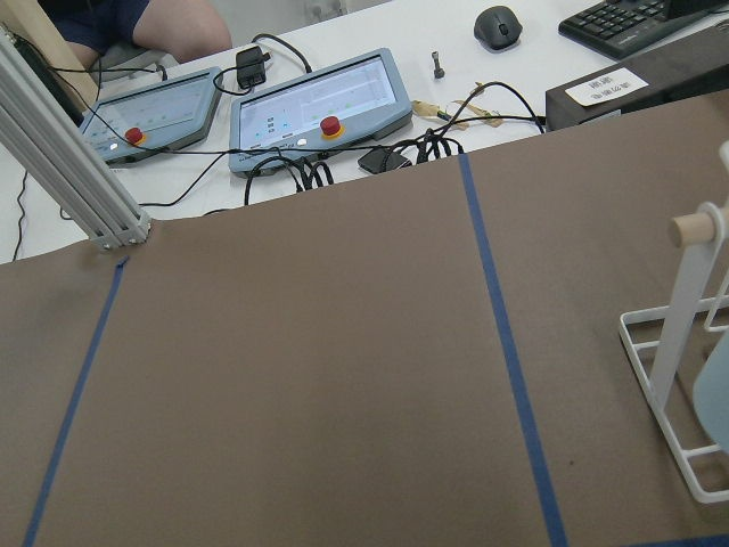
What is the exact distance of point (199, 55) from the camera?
1.285 metres

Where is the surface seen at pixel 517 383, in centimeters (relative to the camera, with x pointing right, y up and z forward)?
(11.2, -8.3, 39.0)

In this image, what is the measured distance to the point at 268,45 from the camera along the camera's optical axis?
1124mm

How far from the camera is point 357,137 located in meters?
0.780

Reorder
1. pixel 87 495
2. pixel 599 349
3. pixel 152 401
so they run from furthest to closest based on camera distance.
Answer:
pixel 152 401
pixel 87 495
pixel 599 349

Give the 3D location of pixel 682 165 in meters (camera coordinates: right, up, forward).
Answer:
(0.289, 0.097, 0.480)

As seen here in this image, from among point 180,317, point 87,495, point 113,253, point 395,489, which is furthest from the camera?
point 113,253

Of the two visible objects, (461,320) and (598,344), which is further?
(461,320)

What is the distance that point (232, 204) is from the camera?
0.805 metres

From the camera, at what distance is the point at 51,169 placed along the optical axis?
53.3cm

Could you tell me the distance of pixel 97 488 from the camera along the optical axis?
1.408 ft

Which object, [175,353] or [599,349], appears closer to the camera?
[599,349]

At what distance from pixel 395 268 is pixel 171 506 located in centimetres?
27.0

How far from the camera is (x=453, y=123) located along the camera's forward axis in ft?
2.529

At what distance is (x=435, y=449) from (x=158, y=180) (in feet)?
2.384

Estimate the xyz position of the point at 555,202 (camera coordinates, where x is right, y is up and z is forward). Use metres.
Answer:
(0.177, 0.065, 0.493)

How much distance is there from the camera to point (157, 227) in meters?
0.627

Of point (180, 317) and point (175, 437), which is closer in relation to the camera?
point (175, 437)

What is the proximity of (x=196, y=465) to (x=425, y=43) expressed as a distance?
0.820 meters

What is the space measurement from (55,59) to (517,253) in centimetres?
110.8

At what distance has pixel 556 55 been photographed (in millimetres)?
825

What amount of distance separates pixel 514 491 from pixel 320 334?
0.205 meters

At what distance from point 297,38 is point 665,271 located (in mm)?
939
